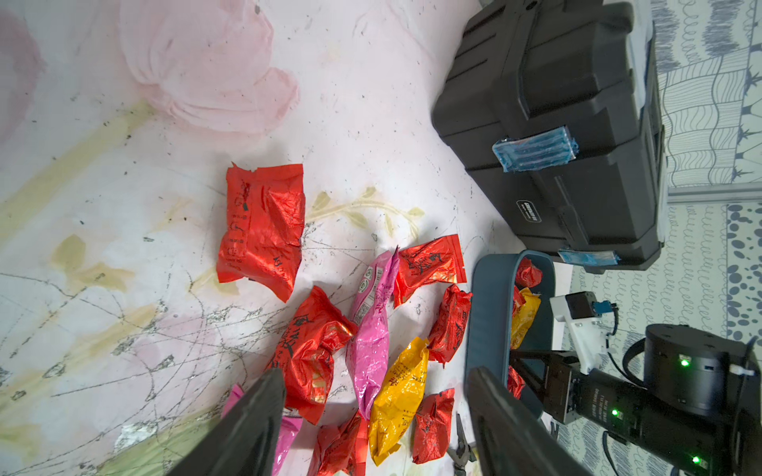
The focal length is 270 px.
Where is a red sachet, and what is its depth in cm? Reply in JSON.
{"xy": [260, 246], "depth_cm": 18.0}
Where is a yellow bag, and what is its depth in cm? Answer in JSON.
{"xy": [400, 395], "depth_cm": 27.3}
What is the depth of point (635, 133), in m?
0.258
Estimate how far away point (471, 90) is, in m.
0.294
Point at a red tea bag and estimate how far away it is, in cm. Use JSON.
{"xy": [445, 336], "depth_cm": 31.5}
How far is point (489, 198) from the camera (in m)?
0.429
